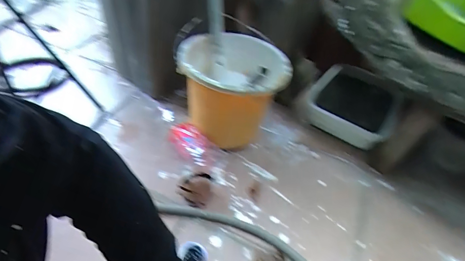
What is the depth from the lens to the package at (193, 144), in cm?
85.5
